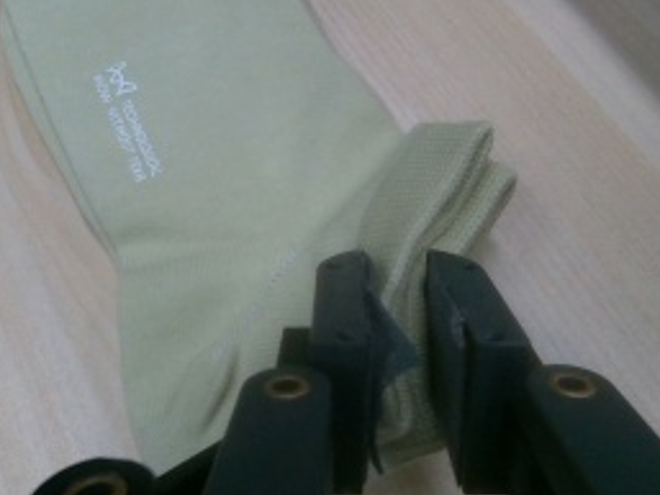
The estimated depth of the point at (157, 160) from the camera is 15.6 centimeters.
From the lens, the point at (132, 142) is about 15.9 centimeters away.
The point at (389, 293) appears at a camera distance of 9.0 centimeters.
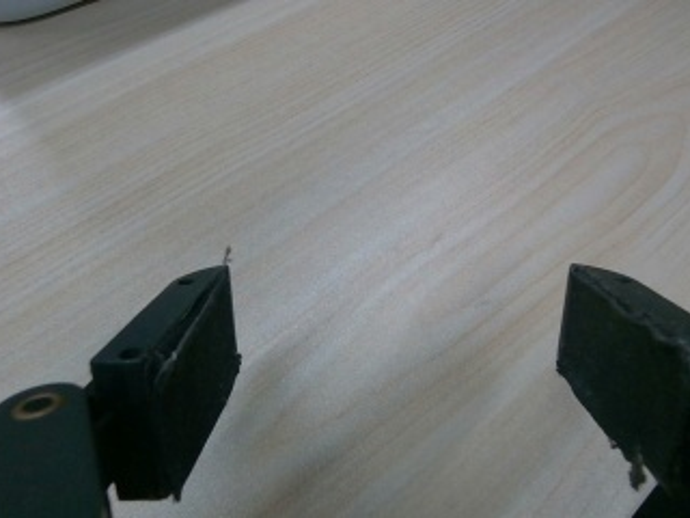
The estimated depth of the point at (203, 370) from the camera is 8.0 centimeters.
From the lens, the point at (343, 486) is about 10.9 centimeters away.
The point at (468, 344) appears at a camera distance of 12.5 centimeters.
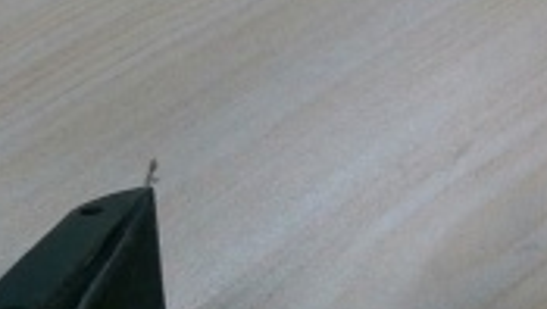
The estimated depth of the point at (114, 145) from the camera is 13.9 centimeters.
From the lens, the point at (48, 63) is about 14.9 centimeters away.
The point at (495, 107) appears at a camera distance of 14.0 centimeters.
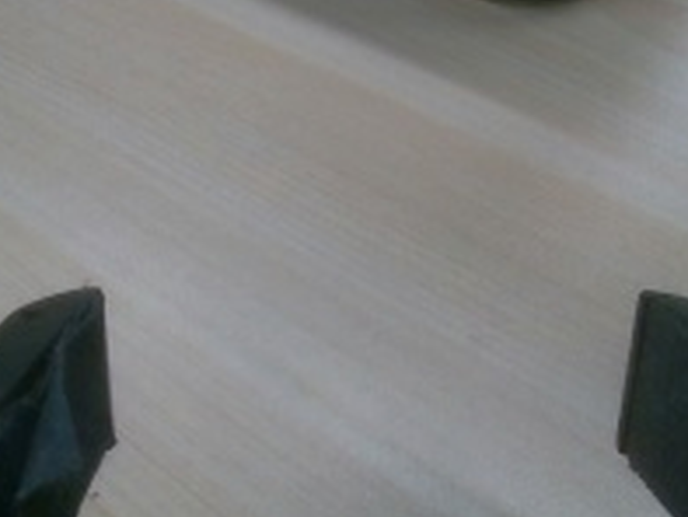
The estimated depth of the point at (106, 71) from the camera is 20.7 centimeters.
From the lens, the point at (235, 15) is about 21.7 centimeters away.
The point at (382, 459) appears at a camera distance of 14.4 centimeters.
